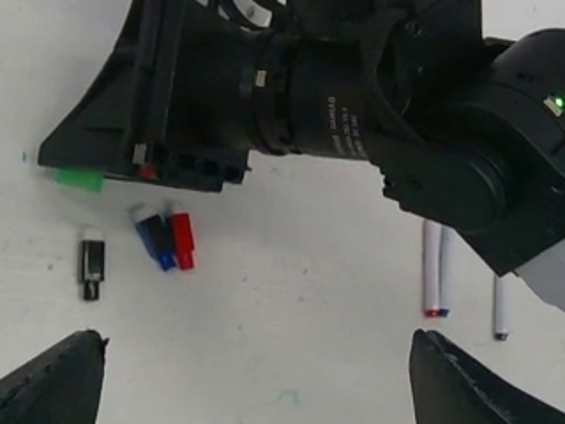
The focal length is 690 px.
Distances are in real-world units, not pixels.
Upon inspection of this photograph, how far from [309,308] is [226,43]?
20.6cm

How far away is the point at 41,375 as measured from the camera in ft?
0.381

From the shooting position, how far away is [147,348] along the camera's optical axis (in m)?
0.402

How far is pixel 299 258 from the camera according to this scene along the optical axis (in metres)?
0.461

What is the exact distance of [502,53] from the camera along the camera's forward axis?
263 mm

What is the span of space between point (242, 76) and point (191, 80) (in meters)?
0.029

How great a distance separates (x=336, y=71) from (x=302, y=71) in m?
0.016

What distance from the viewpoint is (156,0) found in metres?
0.320

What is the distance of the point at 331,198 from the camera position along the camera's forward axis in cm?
48.3

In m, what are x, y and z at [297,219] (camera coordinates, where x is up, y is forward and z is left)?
(-0.006, 0.467, -0.010)

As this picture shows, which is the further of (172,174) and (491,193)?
(172,174)

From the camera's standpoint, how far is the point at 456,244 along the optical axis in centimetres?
52.7

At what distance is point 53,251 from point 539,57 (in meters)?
0.275

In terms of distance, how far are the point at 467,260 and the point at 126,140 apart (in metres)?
0.307

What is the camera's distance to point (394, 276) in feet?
1.620

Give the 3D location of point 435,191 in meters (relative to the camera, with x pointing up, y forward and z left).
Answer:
(0.007, 0.250, -0.056)

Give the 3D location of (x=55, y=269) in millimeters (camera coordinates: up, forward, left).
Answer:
(-32, 389, 127)

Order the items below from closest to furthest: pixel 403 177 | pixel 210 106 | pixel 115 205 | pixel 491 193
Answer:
pixel 491 193, pixel 403 177, pixel 210 106, pixel 115 205

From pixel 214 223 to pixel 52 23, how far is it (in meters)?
0.155

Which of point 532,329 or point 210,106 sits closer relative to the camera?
point 210,106

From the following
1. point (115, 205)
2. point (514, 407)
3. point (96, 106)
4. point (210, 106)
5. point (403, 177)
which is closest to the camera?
point (514, 407)

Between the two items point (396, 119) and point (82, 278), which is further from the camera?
point (82, 278)

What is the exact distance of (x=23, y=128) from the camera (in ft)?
1.302
